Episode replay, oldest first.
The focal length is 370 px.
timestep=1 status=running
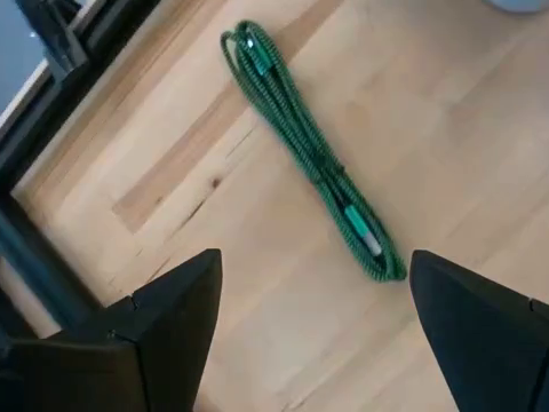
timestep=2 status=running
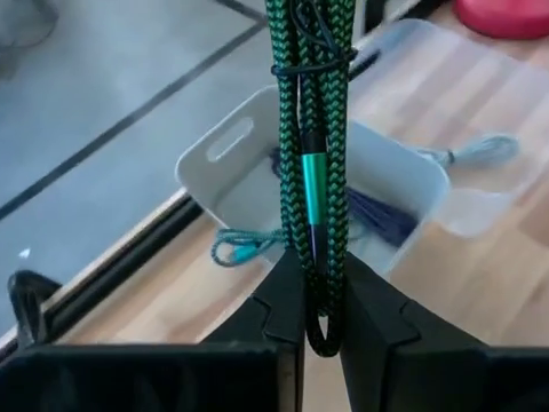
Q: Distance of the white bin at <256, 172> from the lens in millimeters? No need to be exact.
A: 401 millimetres
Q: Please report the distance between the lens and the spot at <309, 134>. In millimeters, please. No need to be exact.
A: 90 millimetres
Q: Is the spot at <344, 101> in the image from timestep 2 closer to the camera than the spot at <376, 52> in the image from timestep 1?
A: yes
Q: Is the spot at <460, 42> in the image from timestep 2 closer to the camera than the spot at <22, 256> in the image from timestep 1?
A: no
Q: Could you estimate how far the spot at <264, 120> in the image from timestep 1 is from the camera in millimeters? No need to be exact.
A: 228 millimetres
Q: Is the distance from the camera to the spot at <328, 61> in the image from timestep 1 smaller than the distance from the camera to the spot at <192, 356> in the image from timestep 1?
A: no
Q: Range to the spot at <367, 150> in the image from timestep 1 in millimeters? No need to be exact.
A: 213 millimetres
